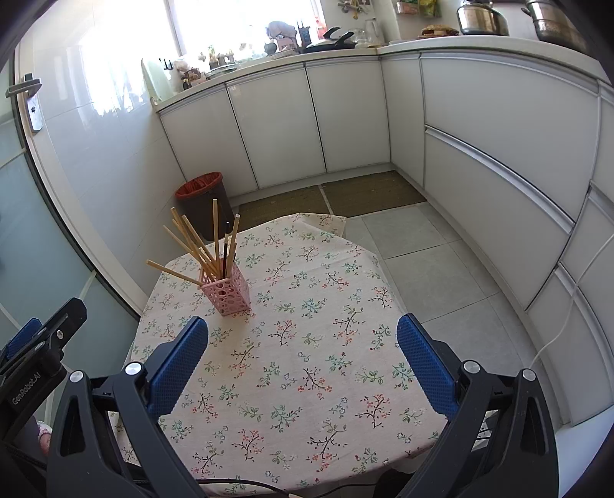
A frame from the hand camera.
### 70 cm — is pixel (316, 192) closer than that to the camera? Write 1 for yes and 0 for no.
0

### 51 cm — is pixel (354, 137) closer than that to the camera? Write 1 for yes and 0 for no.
0

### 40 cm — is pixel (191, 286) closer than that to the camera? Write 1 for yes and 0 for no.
0

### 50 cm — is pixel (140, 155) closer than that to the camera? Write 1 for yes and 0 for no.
0

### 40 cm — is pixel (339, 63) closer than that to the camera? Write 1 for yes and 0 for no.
0

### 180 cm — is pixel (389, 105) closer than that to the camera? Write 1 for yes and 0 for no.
1

